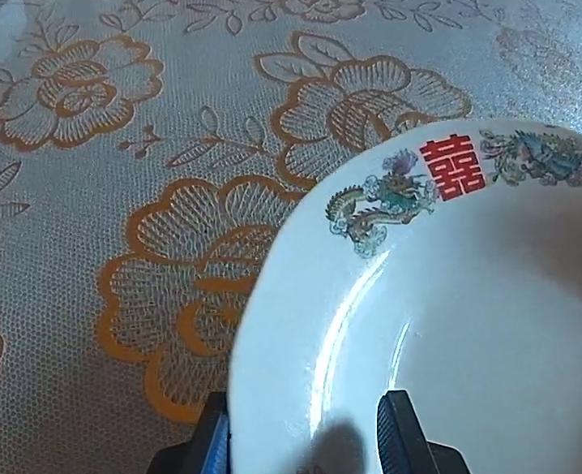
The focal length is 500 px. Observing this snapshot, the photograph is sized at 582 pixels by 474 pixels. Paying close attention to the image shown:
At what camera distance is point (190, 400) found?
0.156 meters

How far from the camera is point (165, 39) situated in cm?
26.1

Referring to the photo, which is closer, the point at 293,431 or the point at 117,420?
the point at 293,431

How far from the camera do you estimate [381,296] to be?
0.147 meters

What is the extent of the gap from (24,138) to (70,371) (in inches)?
4.78

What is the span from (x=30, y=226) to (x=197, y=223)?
72 mm

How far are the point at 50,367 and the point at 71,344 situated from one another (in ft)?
0.037

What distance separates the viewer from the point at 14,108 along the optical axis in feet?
0.735

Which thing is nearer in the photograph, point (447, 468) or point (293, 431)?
point (447, 468)

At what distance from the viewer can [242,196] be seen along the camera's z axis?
205mm

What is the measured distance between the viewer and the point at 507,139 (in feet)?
0.532

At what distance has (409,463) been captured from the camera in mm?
86

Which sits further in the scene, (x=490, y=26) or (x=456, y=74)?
(x=490, y=26)

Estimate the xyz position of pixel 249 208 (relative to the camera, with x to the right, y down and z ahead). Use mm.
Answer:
(-17, -11, 201)

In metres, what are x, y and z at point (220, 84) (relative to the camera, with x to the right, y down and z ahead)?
(-0.036, -0.077, 0.242)

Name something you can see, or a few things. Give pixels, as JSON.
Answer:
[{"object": "lace-patterned bench", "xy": [51, 209]}]

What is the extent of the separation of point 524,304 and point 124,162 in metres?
0.171

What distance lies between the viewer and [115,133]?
0.218 m
